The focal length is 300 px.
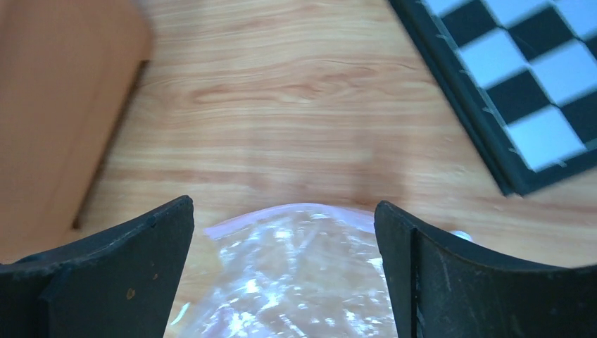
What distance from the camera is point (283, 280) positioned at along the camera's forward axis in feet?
1.00

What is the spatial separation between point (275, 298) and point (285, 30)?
283 millimetres

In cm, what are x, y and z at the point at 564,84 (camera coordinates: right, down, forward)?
(19.7, -6.0, 21.8)

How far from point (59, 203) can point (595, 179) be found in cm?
52.3

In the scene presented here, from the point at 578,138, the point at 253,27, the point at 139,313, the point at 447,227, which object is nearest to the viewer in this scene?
the point at 139,313

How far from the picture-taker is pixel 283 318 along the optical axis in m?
0.30

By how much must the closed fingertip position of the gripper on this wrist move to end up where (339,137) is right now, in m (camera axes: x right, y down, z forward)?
(0.050, -0.047, 0.152)

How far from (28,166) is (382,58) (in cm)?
36.1

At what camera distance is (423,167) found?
0.28m

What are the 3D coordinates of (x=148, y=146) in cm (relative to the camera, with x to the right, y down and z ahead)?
(-18.1, -2.6, 36.9)

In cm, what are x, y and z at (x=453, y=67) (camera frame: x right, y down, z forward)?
(12.8, -8.0, 24.3)

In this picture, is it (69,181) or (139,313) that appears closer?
(139,313)

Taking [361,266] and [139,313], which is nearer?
[139,313]

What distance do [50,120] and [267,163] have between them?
21.2 centimetres

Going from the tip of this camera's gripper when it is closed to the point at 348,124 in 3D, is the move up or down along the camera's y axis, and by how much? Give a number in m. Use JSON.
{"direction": "up", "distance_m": 0.060}

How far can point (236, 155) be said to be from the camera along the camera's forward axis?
0.33 meters

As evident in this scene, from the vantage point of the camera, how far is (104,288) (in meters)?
0.08

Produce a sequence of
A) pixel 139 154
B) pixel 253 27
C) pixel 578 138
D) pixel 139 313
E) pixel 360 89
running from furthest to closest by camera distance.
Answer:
pixel 139 154 > pixel 253 27 > pixel 360 89 > pixel 578 138 > pixel 139 313

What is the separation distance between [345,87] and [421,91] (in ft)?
0.23

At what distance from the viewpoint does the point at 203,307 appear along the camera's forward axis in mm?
329

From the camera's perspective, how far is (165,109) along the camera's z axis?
0.37 m

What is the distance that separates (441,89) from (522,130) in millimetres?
77

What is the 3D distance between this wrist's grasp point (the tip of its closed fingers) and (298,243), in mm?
166

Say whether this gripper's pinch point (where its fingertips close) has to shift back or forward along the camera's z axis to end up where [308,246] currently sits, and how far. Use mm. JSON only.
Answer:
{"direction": "forward", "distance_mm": 152}

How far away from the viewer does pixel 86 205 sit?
15.38 inches

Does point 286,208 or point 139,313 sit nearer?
point 139,313

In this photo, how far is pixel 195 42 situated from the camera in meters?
0.36
